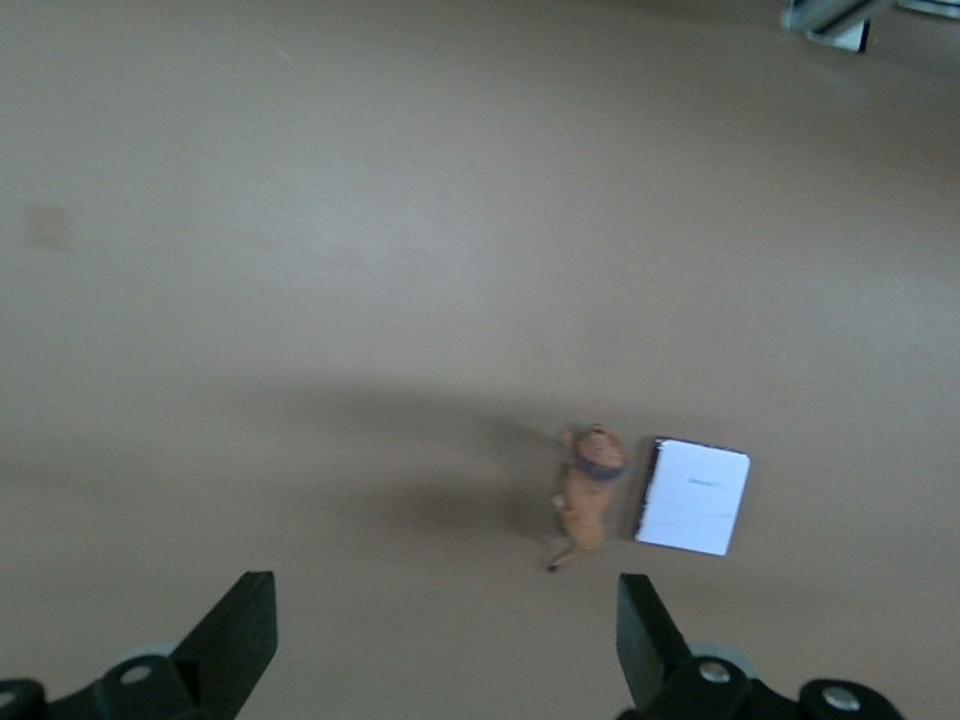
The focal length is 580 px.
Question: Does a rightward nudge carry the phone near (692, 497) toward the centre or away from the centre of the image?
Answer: away from the centre

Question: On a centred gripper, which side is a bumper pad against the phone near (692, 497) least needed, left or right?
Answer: left

